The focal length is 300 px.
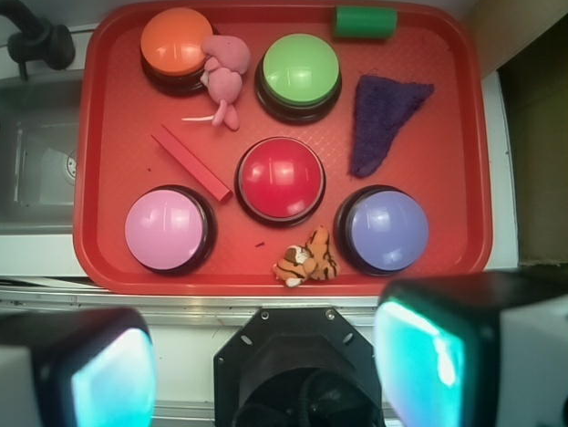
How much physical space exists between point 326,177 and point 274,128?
0.072m

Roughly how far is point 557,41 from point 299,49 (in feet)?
0.811

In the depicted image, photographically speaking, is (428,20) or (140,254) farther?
(428,20)

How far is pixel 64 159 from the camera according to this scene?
0.299m

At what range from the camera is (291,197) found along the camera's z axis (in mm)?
273

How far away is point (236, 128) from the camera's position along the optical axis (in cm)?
30.0

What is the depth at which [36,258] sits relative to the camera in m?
0.285

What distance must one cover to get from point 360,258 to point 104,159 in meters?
0.271

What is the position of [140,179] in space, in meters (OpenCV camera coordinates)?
(-0.144, -0.035, 0.294)

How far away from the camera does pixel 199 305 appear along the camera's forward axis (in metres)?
0.285

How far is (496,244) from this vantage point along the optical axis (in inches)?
12.30

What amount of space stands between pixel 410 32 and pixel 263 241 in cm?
27.8

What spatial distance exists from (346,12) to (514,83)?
0.200 m

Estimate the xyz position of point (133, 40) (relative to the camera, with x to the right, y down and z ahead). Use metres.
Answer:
(-0.162, -0.188, 0.308)

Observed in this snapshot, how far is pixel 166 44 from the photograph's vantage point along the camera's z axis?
281mm

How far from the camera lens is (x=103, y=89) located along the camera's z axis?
301 mm

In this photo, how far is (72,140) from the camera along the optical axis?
0.301m

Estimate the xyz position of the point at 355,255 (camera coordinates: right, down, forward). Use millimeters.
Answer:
(65, 38, 276)

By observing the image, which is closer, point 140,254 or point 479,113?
point 140,254

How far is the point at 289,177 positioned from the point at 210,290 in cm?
12.9
